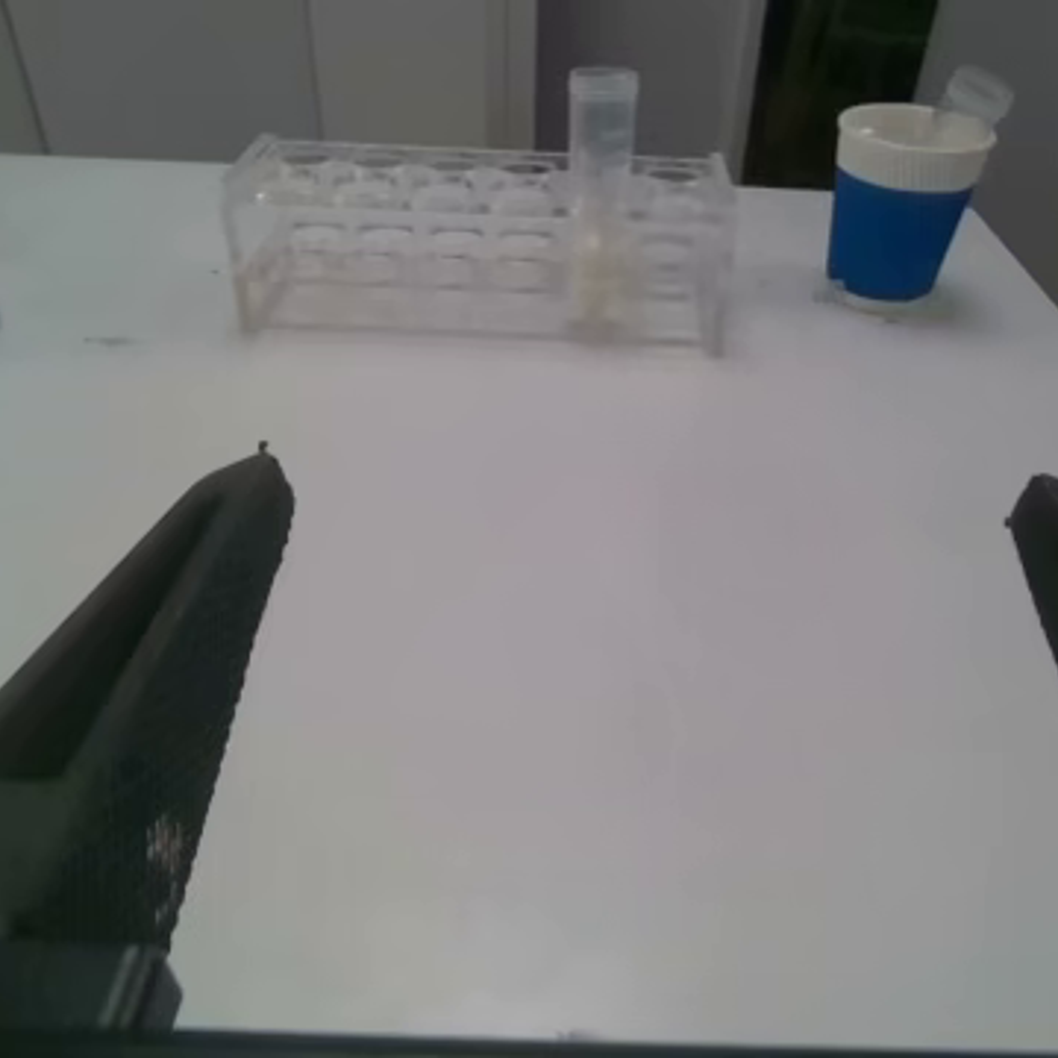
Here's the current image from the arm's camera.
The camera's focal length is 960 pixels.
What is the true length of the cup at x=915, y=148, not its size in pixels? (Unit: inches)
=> Approx. 4.0 inches
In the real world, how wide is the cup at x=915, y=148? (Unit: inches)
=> Approx. 2.5 inches
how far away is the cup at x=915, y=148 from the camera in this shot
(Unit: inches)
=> Approx. 17.9 inches
